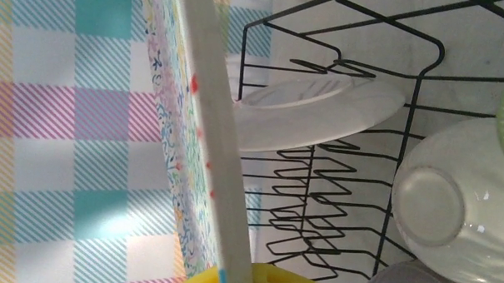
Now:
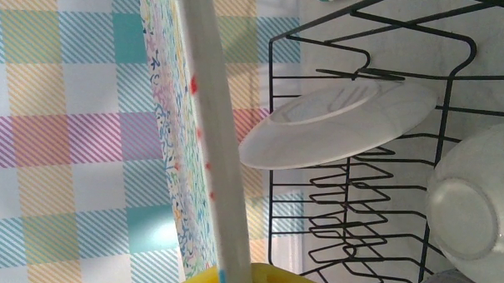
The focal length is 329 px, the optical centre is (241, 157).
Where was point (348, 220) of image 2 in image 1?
[307, 213]
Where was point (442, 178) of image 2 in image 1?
[413, 167]
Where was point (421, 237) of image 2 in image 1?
[379, 230]
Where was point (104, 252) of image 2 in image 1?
[45, 237]
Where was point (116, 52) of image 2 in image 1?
[76, 21]
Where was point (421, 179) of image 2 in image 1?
[383, 174]
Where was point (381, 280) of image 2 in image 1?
[336, 273]
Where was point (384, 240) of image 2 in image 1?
[342, 234]
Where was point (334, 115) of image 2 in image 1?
[308, 101]
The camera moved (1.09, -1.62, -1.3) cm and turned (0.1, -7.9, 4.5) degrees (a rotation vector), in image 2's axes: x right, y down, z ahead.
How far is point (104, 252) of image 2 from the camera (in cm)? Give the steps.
Same point in image 1: (45, 237)
Lens distortion: small
With the camera's turn undone = (45, 237) rotated by (-0.1, 7.9, -4.5) degrees = (108, 245)
Parallax in y = 245 - 252 = -7 px, too small to triangulate
Depth ≈ 60.4 cm
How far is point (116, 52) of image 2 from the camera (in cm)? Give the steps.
Same point in image 1: (76, 21)
Lens distortion: small
With the camera's turn undone = (76, 21) rotated by (-0.1, 7.9, -4.5) degrees = (120, 40)
Parallax in y = 40 - 52 = -12 px
Pixels from centre = 40 - 157 = -117 px
Depth = (focal length * move down - pixels from centre * move ahead) / parallax = (329 * (-1.62) - (-117) * (-1.3)) / (-12) = (-532.98 - 152.1) / (-12) = -685.08 / (-12) = 57.1 cm
